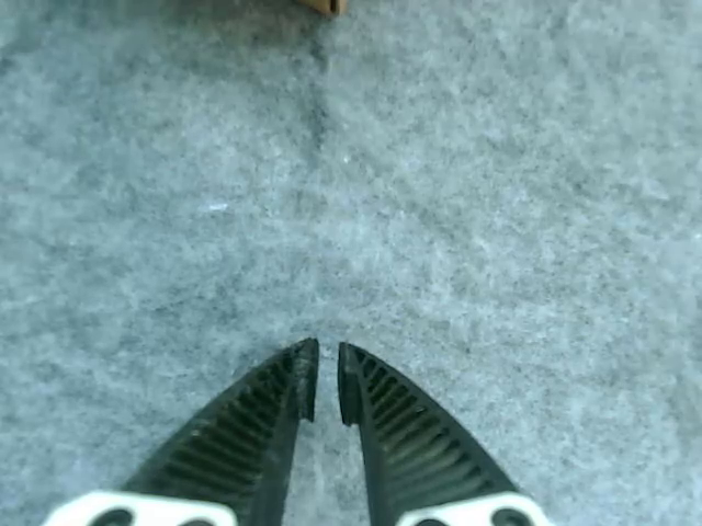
the spot at (x=224, y=29)/the spot at (x=213, y=423) farther from lens	spot at (x=224, y=29)
real distance the spot at (x=249, y=329) to the spot at (x=143, y=226) (metres)	0.04
the spot at (x=143, y=226) camera depth (metres)	0.13
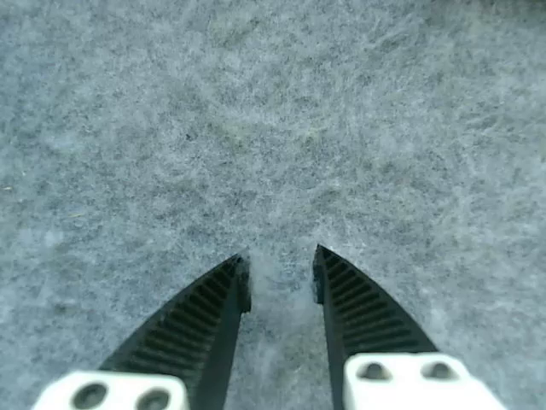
real distance the spot at (x=208, y=144) to the spot at (x=459, y=265) (metres)	0.09
the spot at (x=475, y=294) camera depth (metres)	0.12
